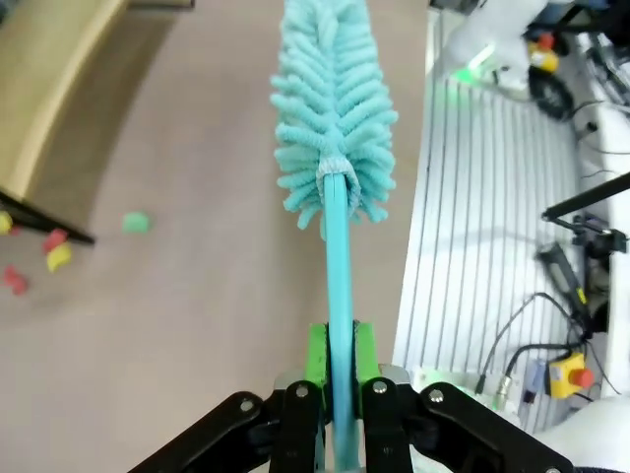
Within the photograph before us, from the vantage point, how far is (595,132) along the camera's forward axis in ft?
2.183

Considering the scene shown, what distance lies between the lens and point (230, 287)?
1.337 ft

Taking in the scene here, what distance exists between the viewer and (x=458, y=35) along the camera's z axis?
2.202 ft

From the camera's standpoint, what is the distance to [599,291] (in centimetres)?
60.7

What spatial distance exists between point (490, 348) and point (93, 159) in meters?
0.714

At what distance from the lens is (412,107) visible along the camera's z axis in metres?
0.495

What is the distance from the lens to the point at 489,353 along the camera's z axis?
1.910 ft

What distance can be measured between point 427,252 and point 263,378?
0.357 metres

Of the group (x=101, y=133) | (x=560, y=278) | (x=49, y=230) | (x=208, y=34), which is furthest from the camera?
(x=560, y=278)

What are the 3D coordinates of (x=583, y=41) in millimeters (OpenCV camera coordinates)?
(757, -573, 700)

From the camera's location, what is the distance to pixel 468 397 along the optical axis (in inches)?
3.72

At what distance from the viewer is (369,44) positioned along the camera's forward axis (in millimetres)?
171

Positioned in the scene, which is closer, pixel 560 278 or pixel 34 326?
pixel 34 326

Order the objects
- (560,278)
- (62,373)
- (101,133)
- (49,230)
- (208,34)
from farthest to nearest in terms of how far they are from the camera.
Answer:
(560,278), (208,34), (101,133), (49,230), (62,373)

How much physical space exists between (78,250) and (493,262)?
26.73 inches

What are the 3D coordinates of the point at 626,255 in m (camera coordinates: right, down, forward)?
(0.664, 0.029, 0.566)

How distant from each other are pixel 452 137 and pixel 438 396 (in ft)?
2.164

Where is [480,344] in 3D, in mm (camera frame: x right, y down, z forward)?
(292, 184, 583)

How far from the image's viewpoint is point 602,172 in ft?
2.082

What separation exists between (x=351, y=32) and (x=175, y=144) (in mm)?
328

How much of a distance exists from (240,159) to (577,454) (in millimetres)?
506

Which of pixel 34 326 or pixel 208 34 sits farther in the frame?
pixel 208 34

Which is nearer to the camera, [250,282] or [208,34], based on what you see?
[250,282]
